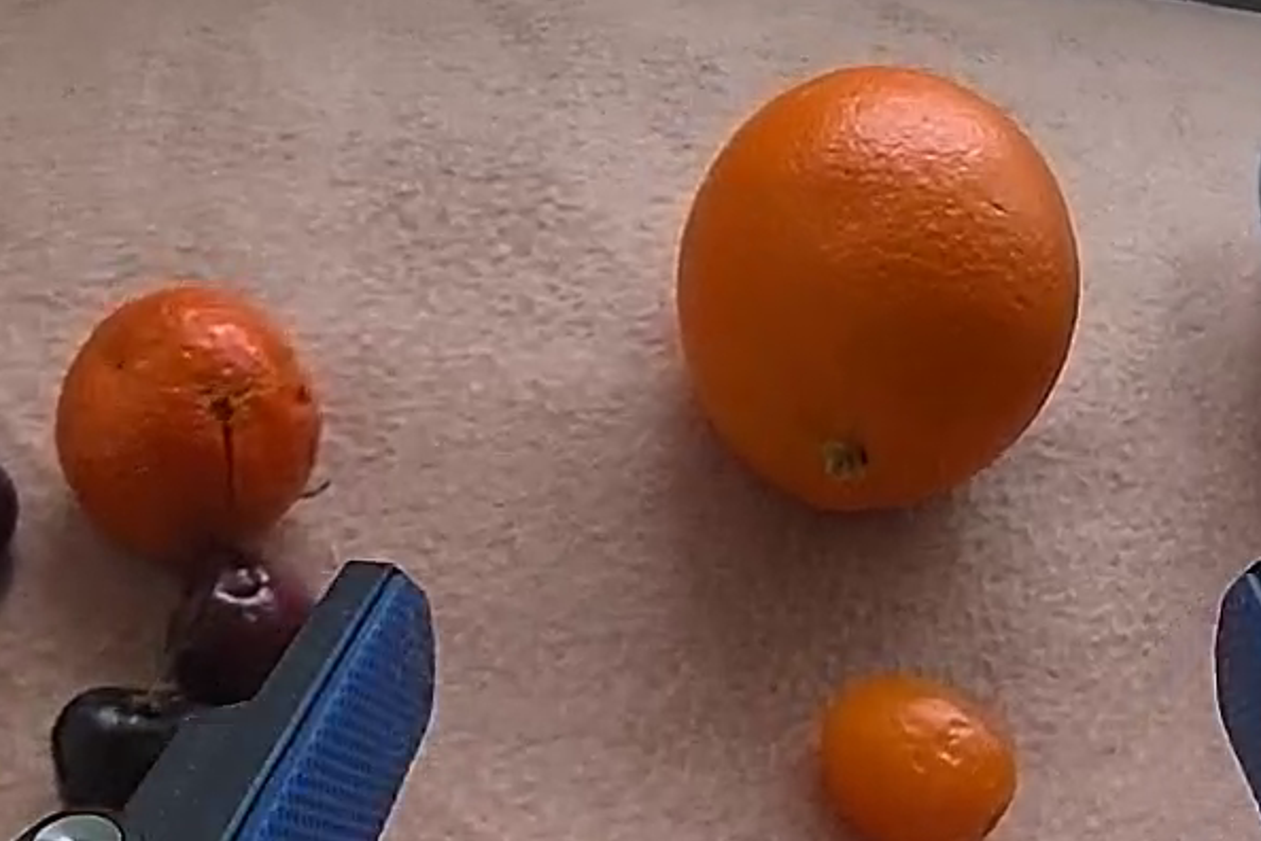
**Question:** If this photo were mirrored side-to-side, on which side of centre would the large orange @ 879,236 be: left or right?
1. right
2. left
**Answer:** 2

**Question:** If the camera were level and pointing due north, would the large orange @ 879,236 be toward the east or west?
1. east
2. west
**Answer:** 1

